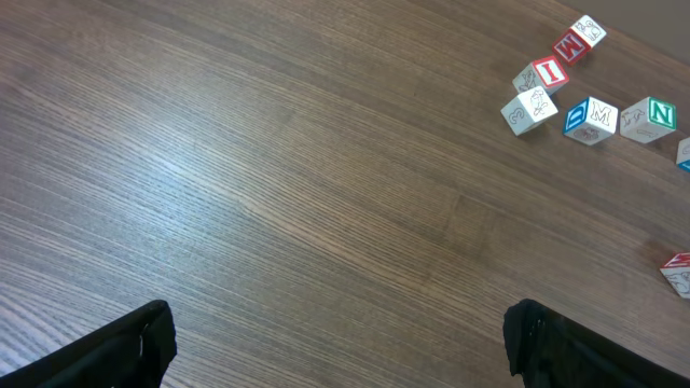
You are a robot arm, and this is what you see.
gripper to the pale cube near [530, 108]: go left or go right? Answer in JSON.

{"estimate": "right"}

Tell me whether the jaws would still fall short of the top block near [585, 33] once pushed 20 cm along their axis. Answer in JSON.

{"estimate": true}

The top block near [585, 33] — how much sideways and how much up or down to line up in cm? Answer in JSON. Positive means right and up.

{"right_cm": 24.2, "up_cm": 6.5}

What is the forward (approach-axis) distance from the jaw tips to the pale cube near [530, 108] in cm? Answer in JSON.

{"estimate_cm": 24.5}

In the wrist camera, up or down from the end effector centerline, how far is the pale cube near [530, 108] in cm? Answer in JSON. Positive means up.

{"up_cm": 0.5}

